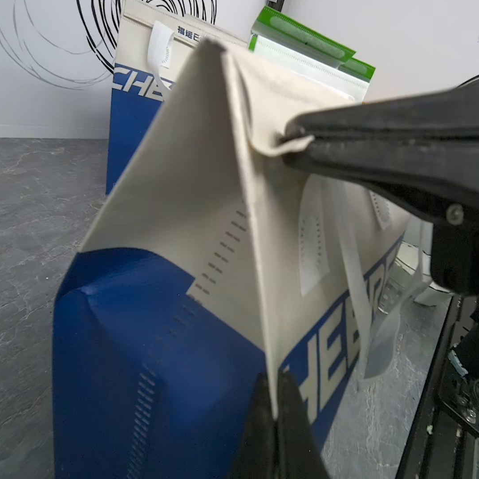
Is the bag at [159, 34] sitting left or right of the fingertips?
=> left
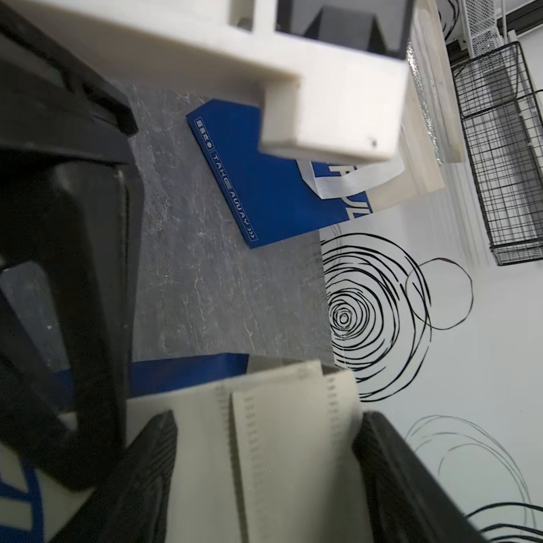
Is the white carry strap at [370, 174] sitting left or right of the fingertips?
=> right
